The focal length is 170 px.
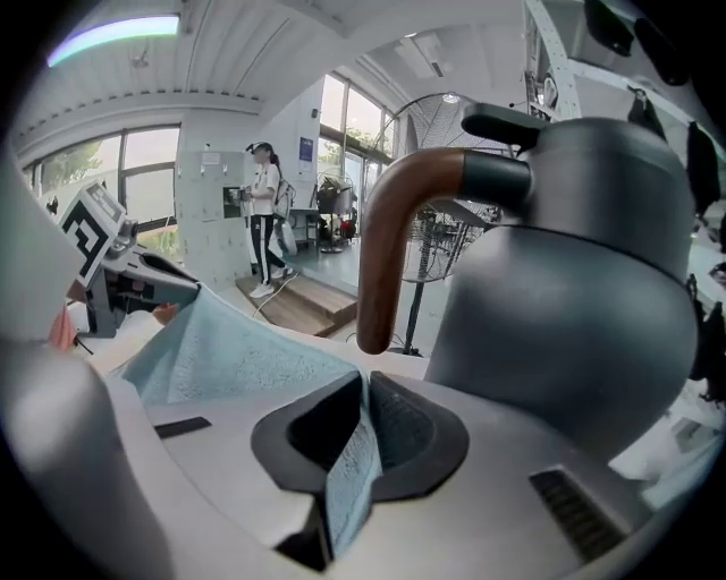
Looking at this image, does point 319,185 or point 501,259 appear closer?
point 501,259

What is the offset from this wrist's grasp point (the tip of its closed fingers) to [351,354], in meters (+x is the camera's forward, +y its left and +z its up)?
(0.115, 0.014, -0.036)

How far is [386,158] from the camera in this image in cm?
432.9

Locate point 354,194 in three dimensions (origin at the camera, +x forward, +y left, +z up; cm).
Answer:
(379.7, 28.7, 225.9)

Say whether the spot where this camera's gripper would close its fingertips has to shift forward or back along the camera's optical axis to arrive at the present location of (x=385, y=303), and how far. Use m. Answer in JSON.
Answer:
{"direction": "back", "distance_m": 0.021}

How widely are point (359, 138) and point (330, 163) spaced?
51.54 inches

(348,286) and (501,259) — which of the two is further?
(348,286)

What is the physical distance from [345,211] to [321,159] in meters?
1.334

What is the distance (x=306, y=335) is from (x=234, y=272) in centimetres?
262.7

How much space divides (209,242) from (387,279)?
272.8cm

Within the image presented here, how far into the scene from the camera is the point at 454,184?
0.056 m

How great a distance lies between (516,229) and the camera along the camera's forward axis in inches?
2.10

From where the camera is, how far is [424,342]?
1360 mm

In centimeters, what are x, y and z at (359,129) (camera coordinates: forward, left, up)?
(356.8, 19.7, 421.2)

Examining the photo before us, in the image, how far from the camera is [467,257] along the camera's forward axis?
7.4 centimetres

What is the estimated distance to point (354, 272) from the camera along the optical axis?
206.5 centimetres

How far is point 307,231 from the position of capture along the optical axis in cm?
313.9

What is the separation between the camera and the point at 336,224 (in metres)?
3.502

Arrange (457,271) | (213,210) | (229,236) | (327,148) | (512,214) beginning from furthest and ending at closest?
(327,148) > (229,236) > (213,210) > (457,271) > (512,214)

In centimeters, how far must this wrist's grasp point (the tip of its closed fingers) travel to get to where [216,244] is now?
271.2

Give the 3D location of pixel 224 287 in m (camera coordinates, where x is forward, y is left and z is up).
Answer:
(2.033, 2.036, 0.014)

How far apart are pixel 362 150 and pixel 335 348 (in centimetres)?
530.5

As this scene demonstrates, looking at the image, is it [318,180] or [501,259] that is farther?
[318,180]

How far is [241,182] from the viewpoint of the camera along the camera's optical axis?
1823 mm

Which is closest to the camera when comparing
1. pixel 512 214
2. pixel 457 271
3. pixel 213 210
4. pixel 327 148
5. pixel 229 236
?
pixel 512 214

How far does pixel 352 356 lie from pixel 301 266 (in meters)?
2.165

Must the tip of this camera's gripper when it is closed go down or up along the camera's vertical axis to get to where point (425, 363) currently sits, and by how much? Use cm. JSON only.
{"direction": "down", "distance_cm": 4.6}
